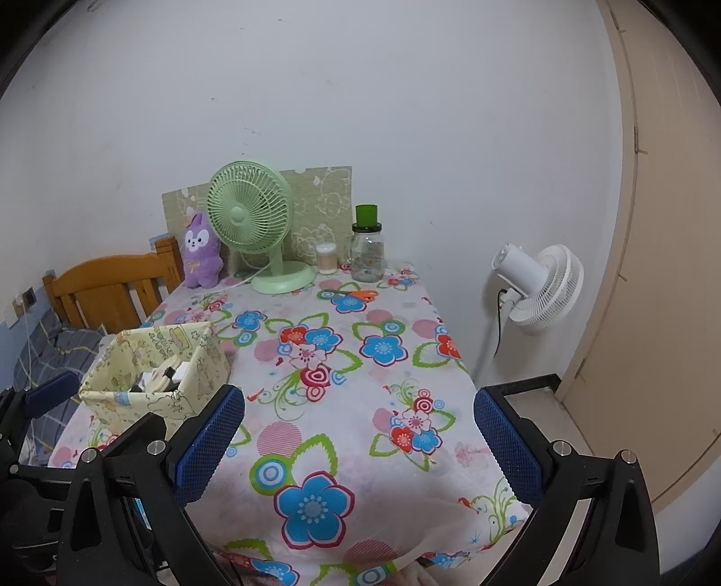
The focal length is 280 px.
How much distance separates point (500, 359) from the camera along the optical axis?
1060 millimetres

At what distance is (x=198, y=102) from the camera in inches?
20.57

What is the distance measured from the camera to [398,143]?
0.642 m

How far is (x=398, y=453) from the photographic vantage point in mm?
291

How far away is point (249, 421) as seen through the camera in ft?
1.088

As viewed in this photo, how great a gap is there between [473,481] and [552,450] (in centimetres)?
24.6

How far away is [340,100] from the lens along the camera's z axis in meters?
0.573

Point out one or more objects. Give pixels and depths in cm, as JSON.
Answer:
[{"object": "flowered table", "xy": [343, 406], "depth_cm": 35.8}, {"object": "yellow patterned fabric box", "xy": [198, 361], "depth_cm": 30.5}]

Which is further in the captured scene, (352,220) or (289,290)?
(352,220)

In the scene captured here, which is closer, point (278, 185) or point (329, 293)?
point (278, 185)

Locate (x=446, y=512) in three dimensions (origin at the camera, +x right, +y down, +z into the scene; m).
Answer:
(0.090, 0.209, 0.219)

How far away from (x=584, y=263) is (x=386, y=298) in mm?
894

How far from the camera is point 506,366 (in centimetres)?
108.8

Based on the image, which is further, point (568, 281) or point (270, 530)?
point (568, 281)

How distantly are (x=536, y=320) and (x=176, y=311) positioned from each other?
92.7cm

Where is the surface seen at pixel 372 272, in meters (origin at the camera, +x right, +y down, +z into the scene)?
(0.034, -0.088, 0.673)

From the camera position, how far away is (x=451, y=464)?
0.270 m

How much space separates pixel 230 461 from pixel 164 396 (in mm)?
112
